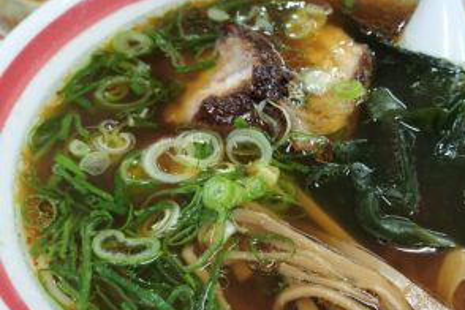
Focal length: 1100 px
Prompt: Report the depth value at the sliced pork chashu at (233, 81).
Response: Its depth is about 434 mm.

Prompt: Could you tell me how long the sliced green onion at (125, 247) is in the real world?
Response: 23 mm or so.

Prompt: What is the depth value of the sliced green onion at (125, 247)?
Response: It's roughly 378 mm from the lens.

